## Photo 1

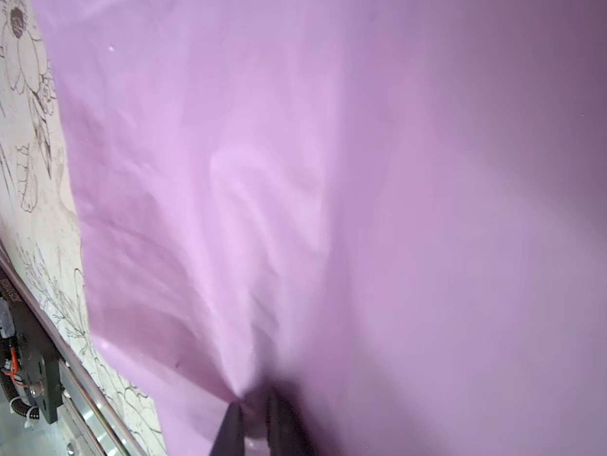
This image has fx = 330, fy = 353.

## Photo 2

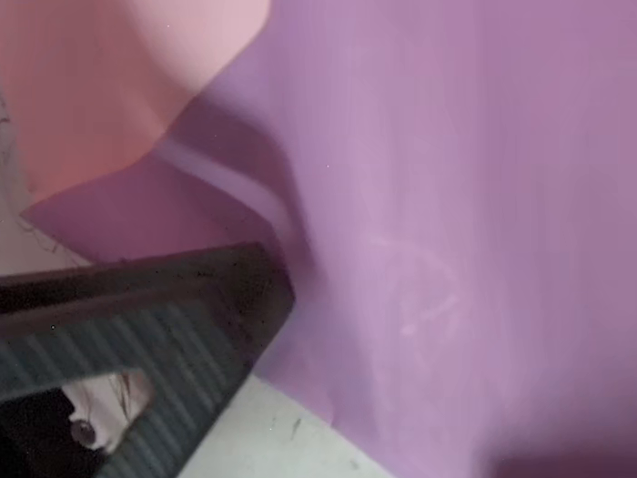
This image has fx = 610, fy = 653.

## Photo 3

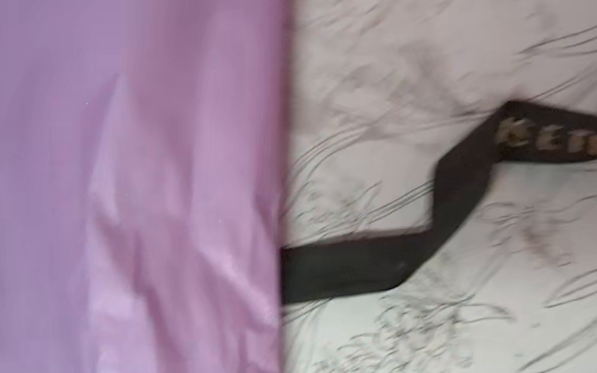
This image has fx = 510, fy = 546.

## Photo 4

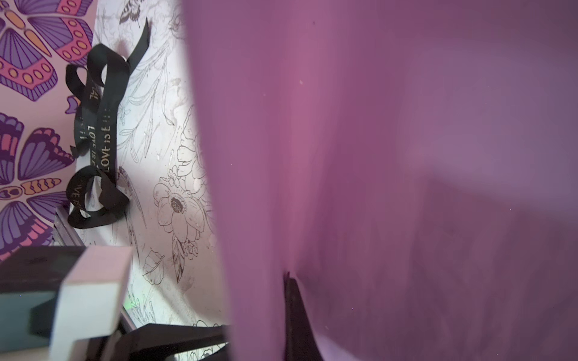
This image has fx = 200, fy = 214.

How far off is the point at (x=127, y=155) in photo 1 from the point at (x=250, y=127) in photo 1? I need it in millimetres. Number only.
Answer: 51
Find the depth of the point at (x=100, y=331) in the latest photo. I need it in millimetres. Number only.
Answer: 91
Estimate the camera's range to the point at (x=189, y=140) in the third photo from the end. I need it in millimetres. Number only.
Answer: 126
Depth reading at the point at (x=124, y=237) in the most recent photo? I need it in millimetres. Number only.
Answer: 296
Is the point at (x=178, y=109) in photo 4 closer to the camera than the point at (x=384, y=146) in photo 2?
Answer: No
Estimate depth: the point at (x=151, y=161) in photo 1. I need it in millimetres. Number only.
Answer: 91
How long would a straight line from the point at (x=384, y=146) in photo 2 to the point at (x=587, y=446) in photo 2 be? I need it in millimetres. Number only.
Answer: 48
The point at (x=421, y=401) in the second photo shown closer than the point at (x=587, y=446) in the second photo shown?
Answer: No
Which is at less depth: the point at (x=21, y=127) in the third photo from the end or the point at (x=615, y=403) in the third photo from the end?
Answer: point at (x=615, y=403) in the third photo from the end
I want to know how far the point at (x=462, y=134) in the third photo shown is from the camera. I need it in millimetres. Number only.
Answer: 211
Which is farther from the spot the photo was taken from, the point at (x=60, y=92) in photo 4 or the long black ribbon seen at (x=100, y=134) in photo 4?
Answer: point at (x=60, y=92) in photo 4
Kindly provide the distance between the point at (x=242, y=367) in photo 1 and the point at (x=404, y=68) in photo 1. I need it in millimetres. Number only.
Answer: 82
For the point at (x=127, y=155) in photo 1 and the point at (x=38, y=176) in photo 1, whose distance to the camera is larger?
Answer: point at (x=38, y=176) in photo 1
